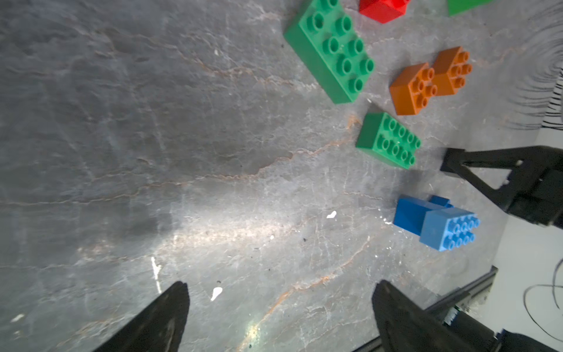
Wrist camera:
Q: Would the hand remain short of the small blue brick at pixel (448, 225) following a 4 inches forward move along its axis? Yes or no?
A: No
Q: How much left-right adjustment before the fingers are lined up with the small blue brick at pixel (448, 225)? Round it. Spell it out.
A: Right: six inches
